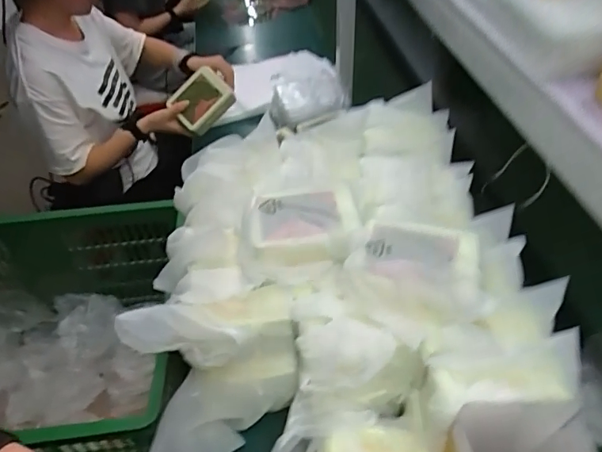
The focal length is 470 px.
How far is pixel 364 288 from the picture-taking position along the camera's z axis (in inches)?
20.90

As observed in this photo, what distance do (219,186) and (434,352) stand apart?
387mm

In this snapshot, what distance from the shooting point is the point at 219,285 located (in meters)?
0.597

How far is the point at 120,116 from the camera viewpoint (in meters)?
1.135

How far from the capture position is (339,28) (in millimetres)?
1333

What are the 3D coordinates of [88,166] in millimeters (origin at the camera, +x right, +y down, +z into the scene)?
(-560, -156, 1236)

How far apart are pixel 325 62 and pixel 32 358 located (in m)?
1.113

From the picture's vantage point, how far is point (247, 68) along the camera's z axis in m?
1.540

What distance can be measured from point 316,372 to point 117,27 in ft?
3.972

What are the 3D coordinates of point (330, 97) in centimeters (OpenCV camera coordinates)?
(7.4, -31.8, 116.6)

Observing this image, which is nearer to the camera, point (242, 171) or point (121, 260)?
point (242, 171)

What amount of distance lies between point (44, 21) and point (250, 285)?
2.954 feet

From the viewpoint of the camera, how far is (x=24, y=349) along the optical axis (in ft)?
3.601

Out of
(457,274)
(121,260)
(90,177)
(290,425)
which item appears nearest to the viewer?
(457,274)

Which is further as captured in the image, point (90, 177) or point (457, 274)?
point (90, 177)

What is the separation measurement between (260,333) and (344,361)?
117 mm

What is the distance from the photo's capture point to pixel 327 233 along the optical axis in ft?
1.948

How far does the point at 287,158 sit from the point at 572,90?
16.54 inches

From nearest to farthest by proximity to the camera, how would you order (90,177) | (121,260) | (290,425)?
(290,425) < (121,260) < (90,177)

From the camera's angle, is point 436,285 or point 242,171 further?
point 242,171

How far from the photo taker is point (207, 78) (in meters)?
1.141

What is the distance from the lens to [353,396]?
604mm

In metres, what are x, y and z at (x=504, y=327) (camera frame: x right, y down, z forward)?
(0.228, 0.113, 0.526)
